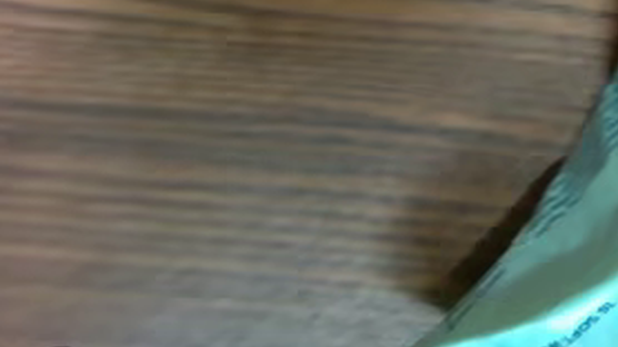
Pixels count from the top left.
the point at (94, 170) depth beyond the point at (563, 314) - 4.5 cm
